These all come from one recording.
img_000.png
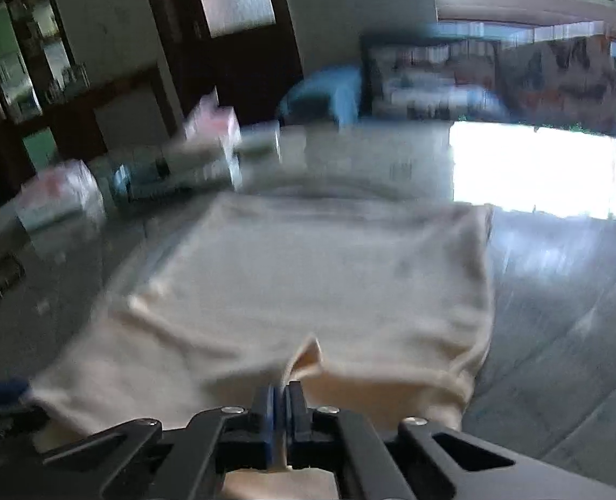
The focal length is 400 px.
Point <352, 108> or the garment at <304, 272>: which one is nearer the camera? The garment at <304, 272>
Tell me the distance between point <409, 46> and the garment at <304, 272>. 5.9 ft
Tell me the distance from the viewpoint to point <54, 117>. 7.2 ft
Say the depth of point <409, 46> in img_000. 5.7 ft
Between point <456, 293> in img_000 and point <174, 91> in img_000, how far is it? 8.6 ft
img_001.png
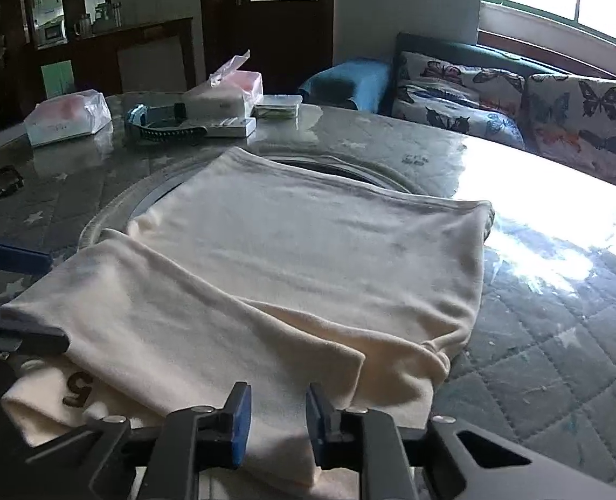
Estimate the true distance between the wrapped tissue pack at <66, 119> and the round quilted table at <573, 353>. 2.3 ft
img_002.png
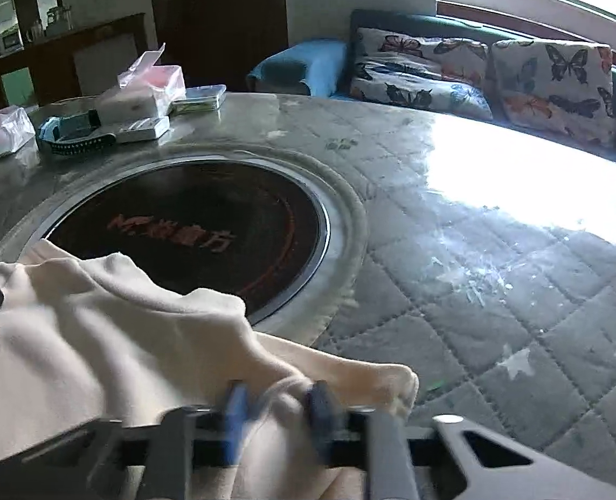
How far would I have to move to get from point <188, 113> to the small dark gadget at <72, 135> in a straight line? 0.5 ft
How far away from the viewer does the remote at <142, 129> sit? 1.4 ft
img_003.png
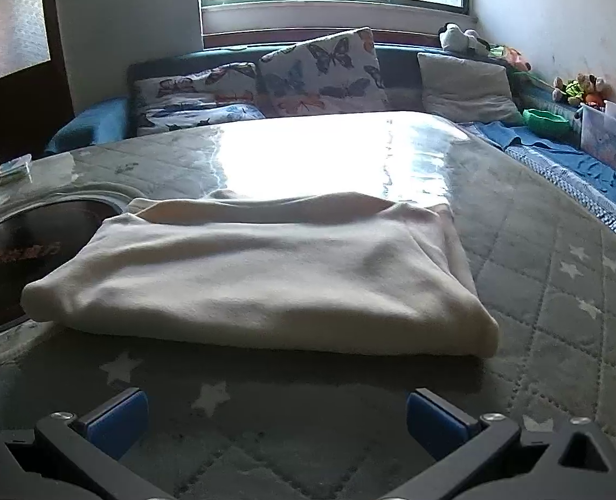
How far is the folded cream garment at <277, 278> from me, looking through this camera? 0.8 ft
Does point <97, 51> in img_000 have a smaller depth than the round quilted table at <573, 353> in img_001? No
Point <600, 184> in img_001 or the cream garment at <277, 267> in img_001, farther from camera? Point <600, 184> in img_001
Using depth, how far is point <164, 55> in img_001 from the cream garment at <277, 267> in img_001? 8.6 ft
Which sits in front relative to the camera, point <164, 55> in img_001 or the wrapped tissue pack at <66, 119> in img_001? The wrapped tissue pack at <66, 119> in img_001
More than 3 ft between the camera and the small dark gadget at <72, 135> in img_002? No
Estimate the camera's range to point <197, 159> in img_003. 1.6 ft
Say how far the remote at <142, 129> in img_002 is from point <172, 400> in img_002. 1.2 ft
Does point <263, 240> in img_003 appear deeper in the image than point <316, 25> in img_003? No
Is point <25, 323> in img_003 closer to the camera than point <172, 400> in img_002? No
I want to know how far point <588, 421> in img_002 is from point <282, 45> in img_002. 7.7 ft
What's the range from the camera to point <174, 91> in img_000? 8.0 ft
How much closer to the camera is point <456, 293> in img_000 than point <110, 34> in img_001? 5.5 ft
